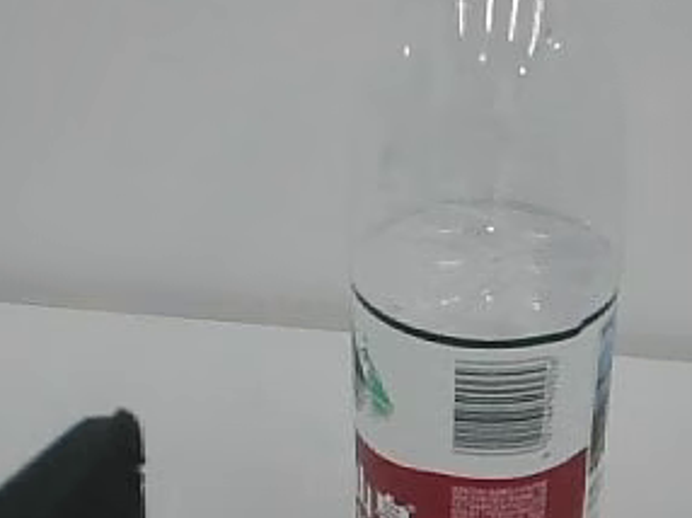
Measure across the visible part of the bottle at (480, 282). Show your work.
True size ~ 5.8 cm
Endpoints: (351, 277), (614, 289)
Apparent size = sqrt((614 - 351)**2 + (289 - 277)**2) = 263 px
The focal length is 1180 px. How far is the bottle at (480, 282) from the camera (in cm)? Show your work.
Depth = focal length * true size / apparent size = 1180 * 5.8 / 263 = 26.0 cm
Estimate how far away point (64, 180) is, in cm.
49.1
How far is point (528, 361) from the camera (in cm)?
25.0
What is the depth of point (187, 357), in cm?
46.5
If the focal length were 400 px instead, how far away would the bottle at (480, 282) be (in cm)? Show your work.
Depth = focal length * true size / apparent size = 400 * 5.8 / 263 = 8.8 cm
